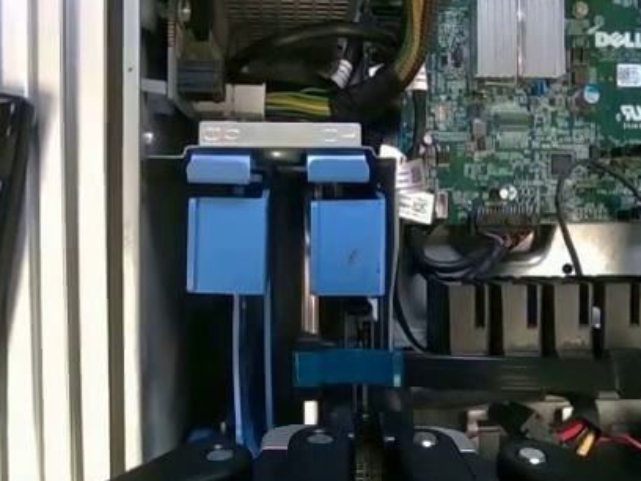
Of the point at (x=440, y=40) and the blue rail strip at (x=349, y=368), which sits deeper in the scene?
The point at (x=440, y=40).
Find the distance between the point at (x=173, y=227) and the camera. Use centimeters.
About 18.0 centimeters from the camera.
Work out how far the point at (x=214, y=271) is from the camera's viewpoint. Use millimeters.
I'd estimate 170 millimeters.
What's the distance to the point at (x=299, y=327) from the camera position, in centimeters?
It's roughly 18.5 centimeters from the lens.
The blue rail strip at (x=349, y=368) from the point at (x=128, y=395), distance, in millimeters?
Around 58 millimeters.
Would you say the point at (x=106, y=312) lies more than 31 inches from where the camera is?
No.
